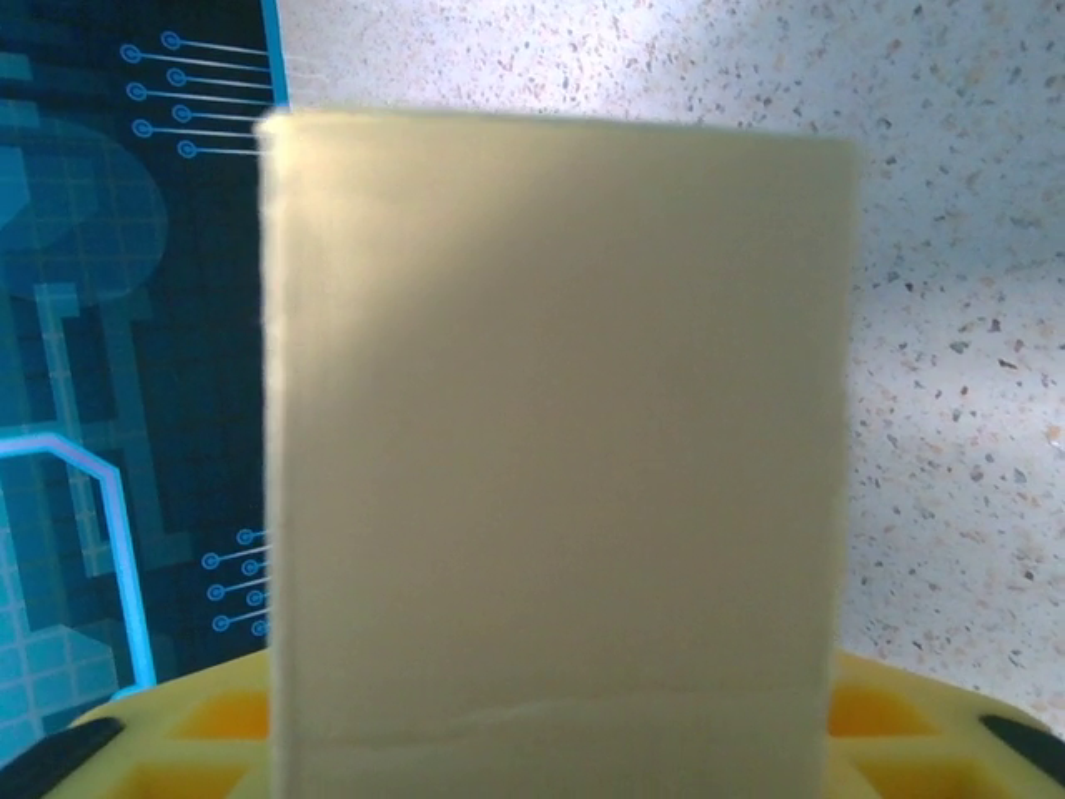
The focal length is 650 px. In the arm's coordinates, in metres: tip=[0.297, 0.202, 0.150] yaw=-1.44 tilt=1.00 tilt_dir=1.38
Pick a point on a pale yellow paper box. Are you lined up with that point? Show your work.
Pale yellow paper box: at (556, 337)
Spot straight below the gripper: (991, 476)
Error right in the image ≈ 0.027 m, after correcting for the viewing angle (in raw pixels, the point is left of the landing spot)
Error up in the image ≈ 0.047 m
Image right, in the arm's axes = (cos(yaw), sin(yaw)) = (cos(-1.44), sin(-1.44)) = (0.130, -0.991)
Image up, in the arm's axes = (-sin(yaw), cos(yaw)) = (0.991, 0.130)
Move = error right × image right + error up × image up = 0.027 × (0.130, -0.991) + 0.047 × (0.991, 0.130) = (0.050, -0.021) m
New position = tip + move = (0.297, 0.202) + (0.050, -0.021) = (0.347, 0.181) m
Distance to move = √(0.050² + (-0.021)²) = 0.054 m
Lined up (within 0.02 m)? 0.054 ≥ 0.02, so no
